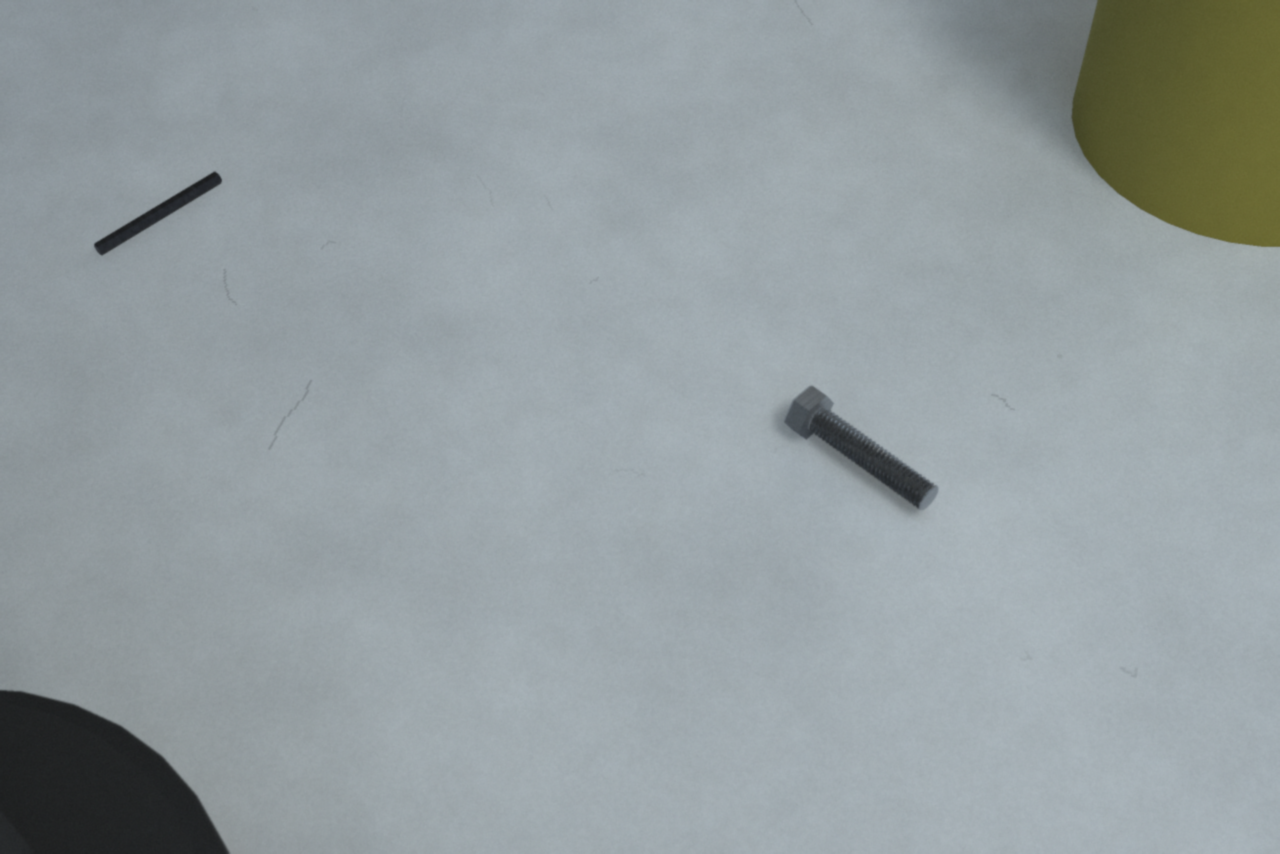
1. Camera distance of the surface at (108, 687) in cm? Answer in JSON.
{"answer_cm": 28}
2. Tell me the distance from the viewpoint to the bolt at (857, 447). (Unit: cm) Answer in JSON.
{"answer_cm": 30}
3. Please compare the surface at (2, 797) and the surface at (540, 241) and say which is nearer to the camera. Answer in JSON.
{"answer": "surface at (2, 797)"}
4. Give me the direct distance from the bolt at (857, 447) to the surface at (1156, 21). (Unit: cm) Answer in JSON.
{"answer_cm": 11}
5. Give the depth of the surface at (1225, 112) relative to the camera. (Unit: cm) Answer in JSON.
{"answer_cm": 32}
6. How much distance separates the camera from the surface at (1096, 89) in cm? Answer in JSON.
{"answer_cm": 35}
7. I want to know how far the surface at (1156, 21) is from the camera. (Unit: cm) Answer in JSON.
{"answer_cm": 32}
